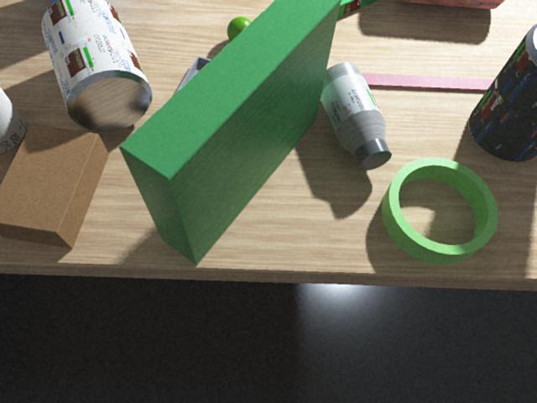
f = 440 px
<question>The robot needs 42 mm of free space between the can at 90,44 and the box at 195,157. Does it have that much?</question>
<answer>yes</answer>
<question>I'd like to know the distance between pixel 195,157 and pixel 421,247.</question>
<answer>205 mm</answer>
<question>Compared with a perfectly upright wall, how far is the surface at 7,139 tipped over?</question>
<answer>0°</answer>
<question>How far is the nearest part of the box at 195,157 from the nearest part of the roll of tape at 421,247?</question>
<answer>94 mm</answer>
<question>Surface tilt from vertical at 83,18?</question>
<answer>83°</answer>
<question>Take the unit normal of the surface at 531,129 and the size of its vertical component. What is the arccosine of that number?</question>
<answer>90°</answer>
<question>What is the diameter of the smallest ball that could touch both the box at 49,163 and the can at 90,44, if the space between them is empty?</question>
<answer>10 mm</answer>
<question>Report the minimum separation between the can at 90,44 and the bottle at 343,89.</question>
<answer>156 mm</answer>
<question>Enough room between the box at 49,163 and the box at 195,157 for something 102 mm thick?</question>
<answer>no</answer>
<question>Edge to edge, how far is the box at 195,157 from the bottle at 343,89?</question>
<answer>7 mm</answer>
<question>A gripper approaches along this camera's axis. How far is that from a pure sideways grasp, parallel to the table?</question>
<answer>62°</answer>
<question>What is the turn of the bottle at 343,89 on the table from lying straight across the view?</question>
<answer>74°</answer>
